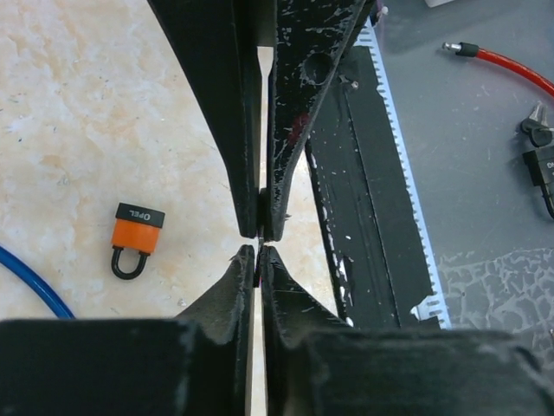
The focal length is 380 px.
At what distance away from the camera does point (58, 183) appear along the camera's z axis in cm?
36.6

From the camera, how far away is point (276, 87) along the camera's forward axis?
0.333 ft

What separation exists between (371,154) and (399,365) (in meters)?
0.456

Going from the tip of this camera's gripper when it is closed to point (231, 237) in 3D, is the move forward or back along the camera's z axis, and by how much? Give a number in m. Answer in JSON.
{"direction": "forward", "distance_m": 0.254}

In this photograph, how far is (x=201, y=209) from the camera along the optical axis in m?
0.401

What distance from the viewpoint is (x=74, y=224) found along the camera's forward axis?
1.188ft

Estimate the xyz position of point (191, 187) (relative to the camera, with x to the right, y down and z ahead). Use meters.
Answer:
(-0.093, -0.022, 0.403)

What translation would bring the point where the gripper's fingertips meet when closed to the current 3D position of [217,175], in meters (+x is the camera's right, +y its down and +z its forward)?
(-0.059, -0.055, 0.265)

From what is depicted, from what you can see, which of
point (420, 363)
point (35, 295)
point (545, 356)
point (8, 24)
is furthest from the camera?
point (545, 356)

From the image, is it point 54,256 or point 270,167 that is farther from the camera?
point 54,256

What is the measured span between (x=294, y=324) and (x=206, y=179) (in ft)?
1.140

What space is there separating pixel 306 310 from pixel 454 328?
0.428 meters

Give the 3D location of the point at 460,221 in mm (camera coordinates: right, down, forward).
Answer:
(230, 17, 482)

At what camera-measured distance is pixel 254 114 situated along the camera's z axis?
0.120m

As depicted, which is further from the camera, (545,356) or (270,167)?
(545,356)

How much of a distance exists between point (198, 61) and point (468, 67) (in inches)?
22.11

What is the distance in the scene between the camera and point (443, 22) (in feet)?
1.814

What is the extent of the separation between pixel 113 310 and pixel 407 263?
12.88 inches

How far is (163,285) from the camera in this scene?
1.223ft

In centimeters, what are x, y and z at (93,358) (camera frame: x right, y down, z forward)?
(-1.6, 1.3, 3.1)

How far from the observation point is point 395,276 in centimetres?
44.0

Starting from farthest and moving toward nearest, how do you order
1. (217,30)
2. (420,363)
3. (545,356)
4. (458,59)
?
(458,59) > (545,356) > (217,30) > (420,363)

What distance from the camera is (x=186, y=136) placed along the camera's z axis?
1.359 feet

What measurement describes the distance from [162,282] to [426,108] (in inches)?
15.79

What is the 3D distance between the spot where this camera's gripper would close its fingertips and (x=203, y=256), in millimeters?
253

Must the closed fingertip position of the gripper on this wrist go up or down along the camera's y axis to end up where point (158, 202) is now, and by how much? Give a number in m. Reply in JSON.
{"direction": "up", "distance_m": 0.025}

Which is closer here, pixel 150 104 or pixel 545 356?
pixel 150 104
